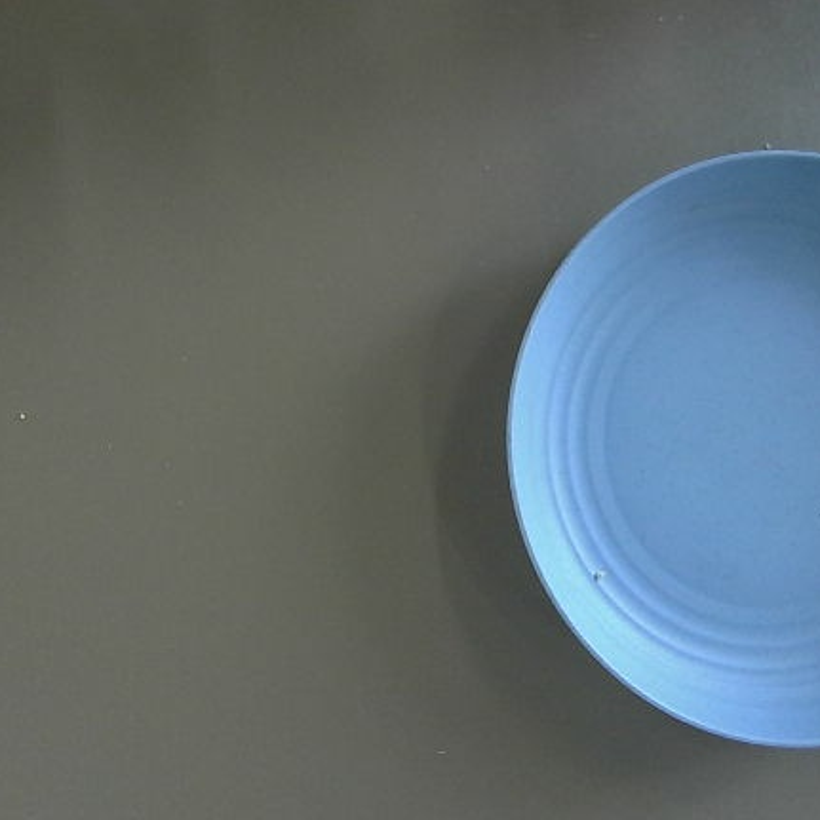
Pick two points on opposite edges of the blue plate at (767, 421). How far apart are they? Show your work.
True span ≈ 22.3 cm
Edge pixels: (767, 153), (767, 742)
Apparent span = 742 − 153 = 589 px
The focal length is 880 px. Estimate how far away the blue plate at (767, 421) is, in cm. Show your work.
Depth = focal length × true span / apparent span = 880 × 22.3 / 589 = 33.3 cm
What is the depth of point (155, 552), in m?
0.331
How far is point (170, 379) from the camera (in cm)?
33.7
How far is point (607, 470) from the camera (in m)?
0.351
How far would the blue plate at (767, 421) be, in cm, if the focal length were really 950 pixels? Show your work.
Depth = focal length × true span / apparent span = 950 × 22.3 / 589 = 36.0 cm
